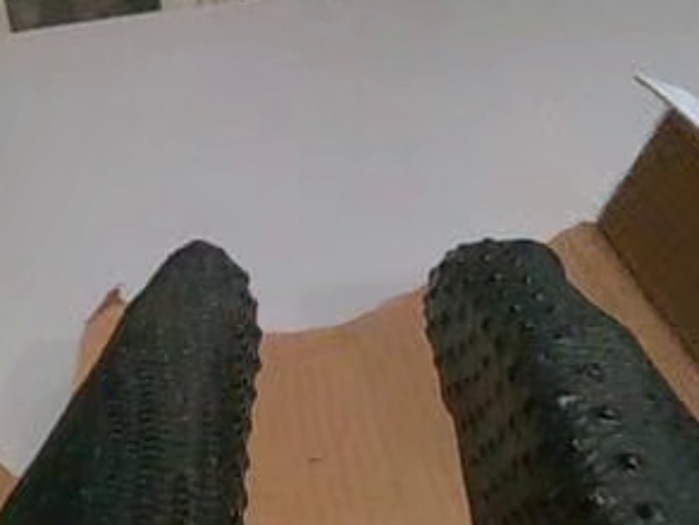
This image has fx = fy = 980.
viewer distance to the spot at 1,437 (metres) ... 0.262
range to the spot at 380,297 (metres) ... 0.313
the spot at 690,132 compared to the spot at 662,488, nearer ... spot at 662,488
